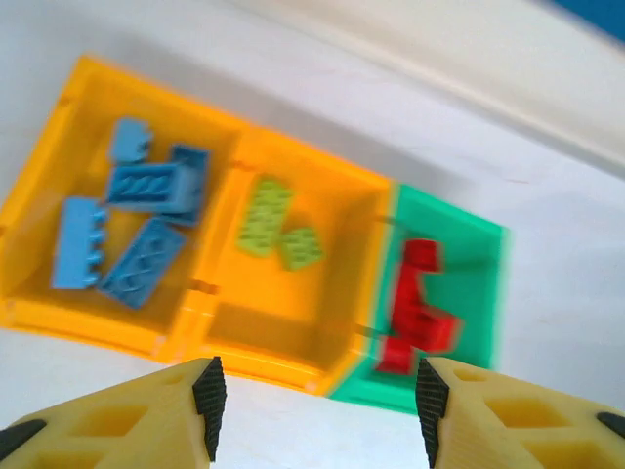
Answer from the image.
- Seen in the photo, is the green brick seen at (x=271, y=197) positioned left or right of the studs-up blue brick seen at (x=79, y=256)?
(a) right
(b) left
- a
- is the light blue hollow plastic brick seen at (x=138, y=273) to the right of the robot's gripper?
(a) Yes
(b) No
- b
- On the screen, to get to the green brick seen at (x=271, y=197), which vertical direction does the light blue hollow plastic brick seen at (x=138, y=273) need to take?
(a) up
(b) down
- a
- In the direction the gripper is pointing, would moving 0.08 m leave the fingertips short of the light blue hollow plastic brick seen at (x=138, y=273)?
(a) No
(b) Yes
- b
